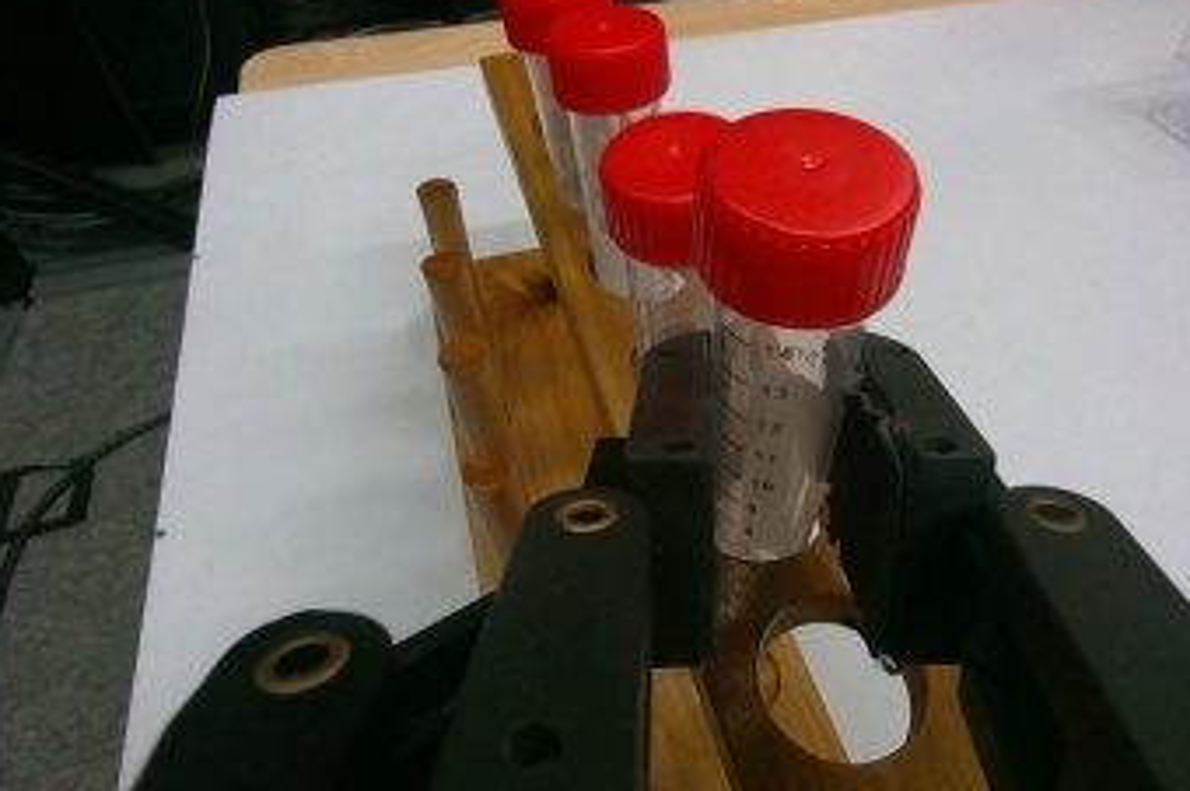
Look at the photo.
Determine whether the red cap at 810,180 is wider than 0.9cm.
yes
